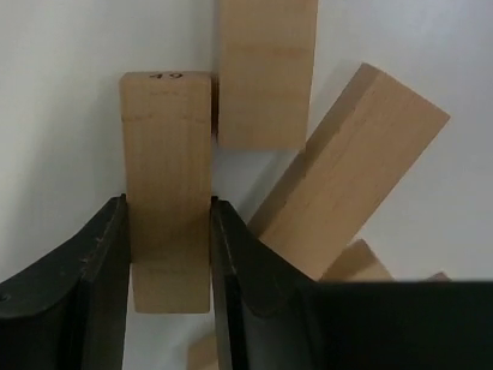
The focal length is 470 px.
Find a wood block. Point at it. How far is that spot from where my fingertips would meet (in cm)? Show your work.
Where the fingertips would meet: pixel (171, 211), depth ≈ 14.9 cm
Wood block: pixel (166, 105), depth ≈ 12.9 cm
Forward = object depth - fingertip depth = 12.9 - 14.9 = -2.0 cm
Right of the fingertips ≈ -0.1 cm
Down from the fingertips ≈ -3.2 cm
Distance = sqrt(forward^2 + right^2 + down^2) = sqrt((-2.0)^2 + (-0.1)^2 + (-3.2)^2) = 3.8 cm
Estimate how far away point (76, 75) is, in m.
0.135
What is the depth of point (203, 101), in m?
0.129
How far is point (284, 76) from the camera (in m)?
0.124
